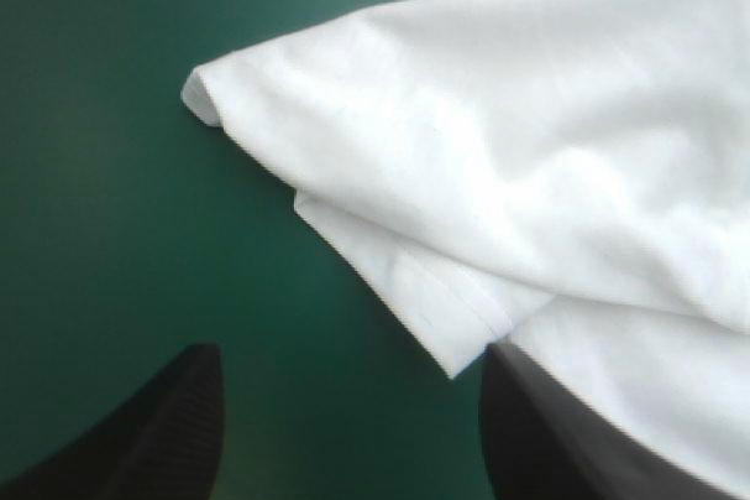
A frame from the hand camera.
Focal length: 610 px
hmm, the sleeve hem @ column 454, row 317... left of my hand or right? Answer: right
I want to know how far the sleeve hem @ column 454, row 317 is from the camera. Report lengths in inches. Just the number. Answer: 6.6
